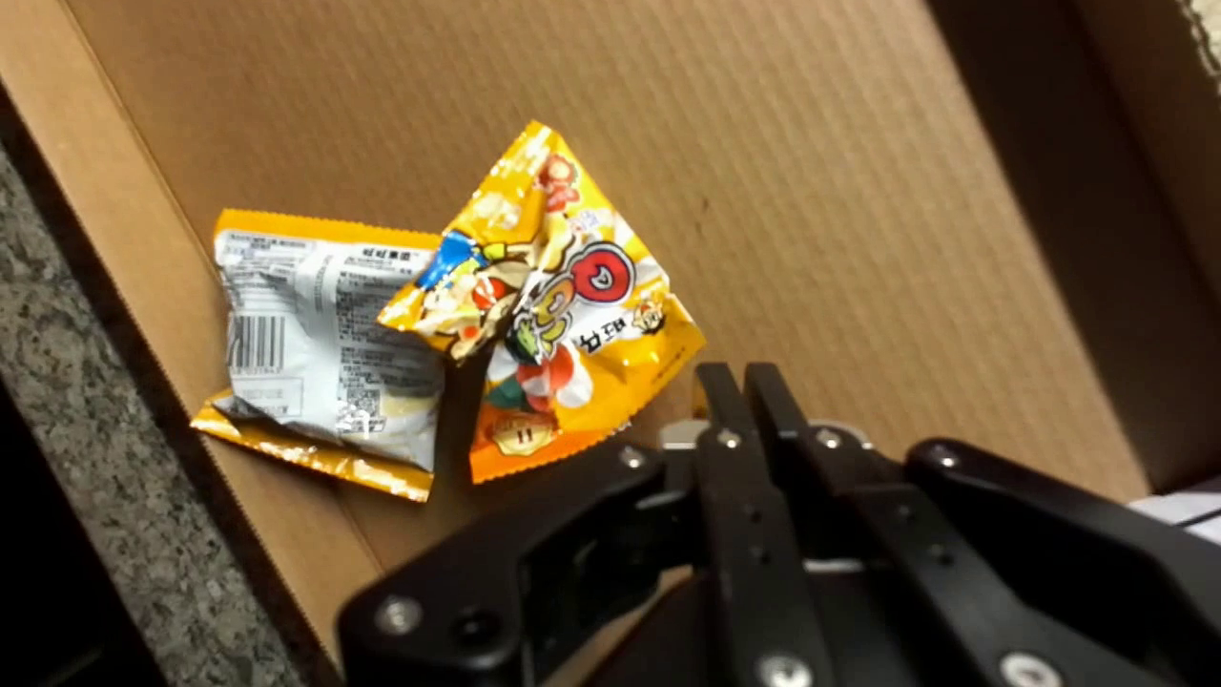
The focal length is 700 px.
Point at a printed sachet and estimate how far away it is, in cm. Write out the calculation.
Pixel: (581, 324)
Endpoints: (451, 222), (614, 432)
Apparent size = √((614 - 451)² + (432 - 222)²) = 266 px
Physical size ≈ 8.5 cm
Distance = focal length · physical size / apparent size = 700 · 8.5 / 266 = 22.4 cm
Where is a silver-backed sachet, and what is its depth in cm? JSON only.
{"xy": [324, 344], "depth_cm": 25.7}
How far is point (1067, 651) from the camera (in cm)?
7.3
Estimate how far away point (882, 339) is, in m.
0.23
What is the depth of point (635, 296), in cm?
21.8
